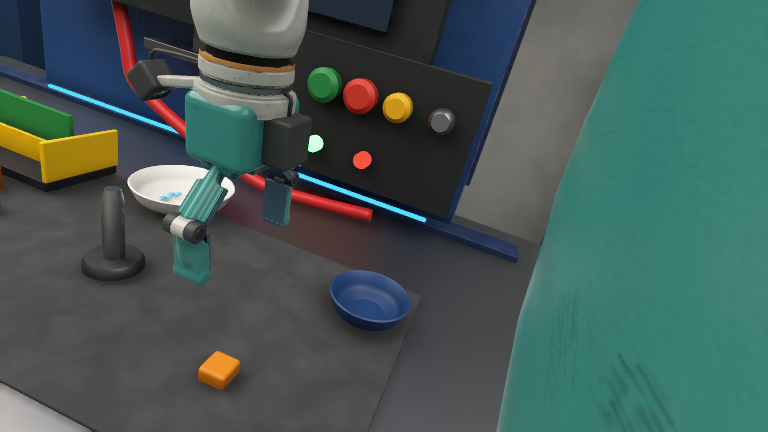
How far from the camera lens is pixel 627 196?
25 mm

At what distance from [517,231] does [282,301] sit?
3.115 meters

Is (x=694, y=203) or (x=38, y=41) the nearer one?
(x=694, y=203)

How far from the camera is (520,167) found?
322.6cm

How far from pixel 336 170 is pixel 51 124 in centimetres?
46.2

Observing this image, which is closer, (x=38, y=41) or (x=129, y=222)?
(x=129, y=222)

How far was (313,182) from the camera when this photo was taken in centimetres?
90.7

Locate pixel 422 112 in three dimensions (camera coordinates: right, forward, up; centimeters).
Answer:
(6.7, 71.6, 18.0)

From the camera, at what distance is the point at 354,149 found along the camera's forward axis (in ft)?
2.543

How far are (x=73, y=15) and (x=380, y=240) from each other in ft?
3.020

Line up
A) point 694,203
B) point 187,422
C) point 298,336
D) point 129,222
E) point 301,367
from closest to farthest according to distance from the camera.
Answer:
1. point 694,203
2. point 187,422
3. point 301,367
4. point 298,336
5. point 129,222

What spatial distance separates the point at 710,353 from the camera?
0.059ft

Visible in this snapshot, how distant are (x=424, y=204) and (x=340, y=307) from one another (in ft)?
1.062

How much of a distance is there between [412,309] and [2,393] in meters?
0.444

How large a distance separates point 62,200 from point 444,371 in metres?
0.613

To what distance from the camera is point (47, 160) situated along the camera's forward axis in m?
0.607

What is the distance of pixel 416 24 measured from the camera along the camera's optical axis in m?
0.673

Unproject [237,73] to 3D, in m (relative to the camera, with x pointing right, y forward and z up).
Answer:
(-0.092, 0.260, 0.090)

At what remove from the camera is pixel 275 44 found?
0.259 metres

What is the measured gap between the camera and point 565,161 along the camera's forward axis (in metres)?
3.117

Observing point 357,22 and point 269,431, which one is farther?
point 357,22

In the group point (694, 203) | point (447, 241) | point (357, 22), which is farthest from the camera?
point (447, 241)

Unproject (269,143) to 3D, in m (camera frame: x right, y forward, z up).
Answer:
(-0.080, 0.287, 0.051)
